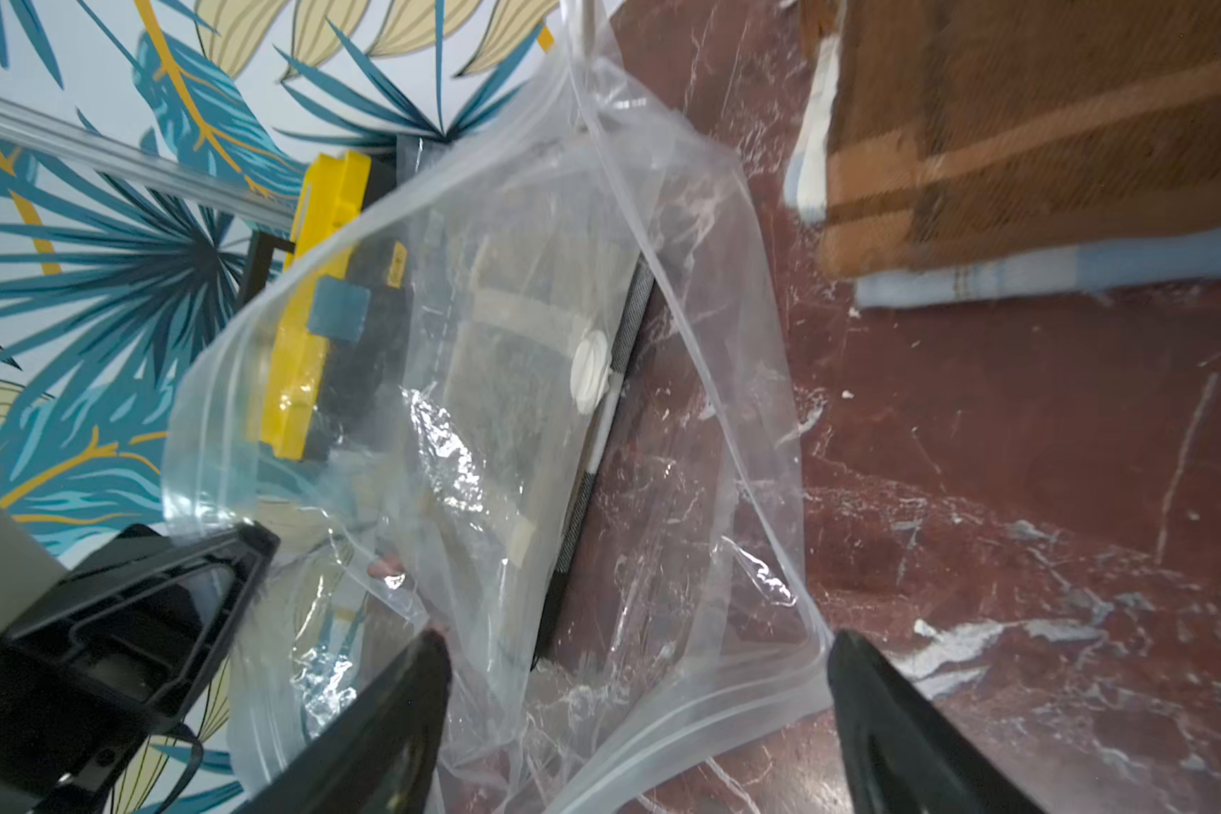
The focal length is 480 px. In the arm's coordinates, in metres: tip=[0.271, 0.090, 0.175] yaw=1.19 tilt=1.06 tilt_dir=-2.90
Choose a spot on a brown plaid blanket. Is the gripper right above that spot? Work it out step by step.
Brown plaid blanket: pixel (1070, 126)
Going straight down, the gripper lands at: (915, 603)
Error right in the image ≈ 0.086 m
Error up in the image ≈ 0.137 m
Image right, in the arm's axes = (cos(yaw), sin(yaw)) = (cos(1.19), sin(1.19)) = (0.372, 0.928)
Image up, in the arm's axes = (-sin(yaw), cos(yaw)) = (-0.928, 0.372)
Move = error right × image right + error up × image up = 0.086 × (0.372, 0.928) + 0.137 × (-0.928, 0.372) = (-0.095, 0.131) m
Target = tip + move = (0.271, 0.090) + (-0.095, 0.131) = (0.176, 0.221) m
Distance to move = √((-0.095)² + 0.131²) = 0.162 m
Lined up (within 0.02 m)? 0.162 ≥ 0.02, so no
